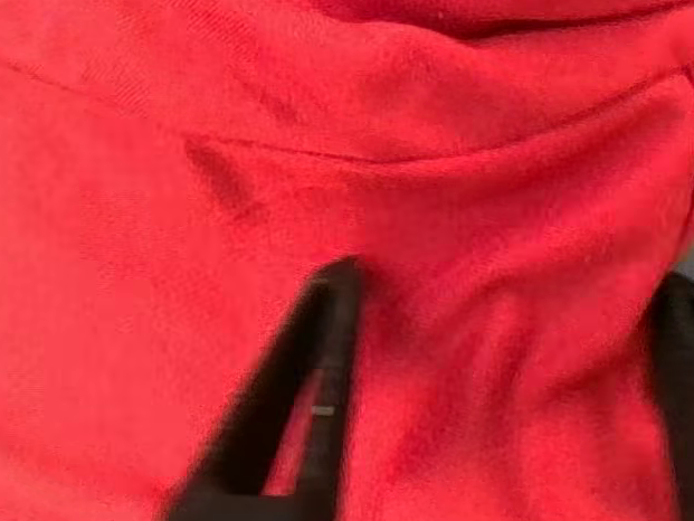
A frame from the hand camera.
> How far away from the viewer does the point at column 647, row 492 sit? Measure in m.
0.101
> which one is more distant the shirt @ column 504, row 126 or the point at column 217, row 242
point at column 217, row 242
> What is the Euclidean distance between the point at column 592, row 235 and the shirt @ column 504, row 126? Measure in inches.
0.8
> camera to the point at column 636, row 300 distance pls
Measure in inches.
3.8
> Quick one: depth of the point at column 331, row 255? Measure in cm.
11.4
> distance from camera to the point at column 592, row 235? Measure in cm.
9.7
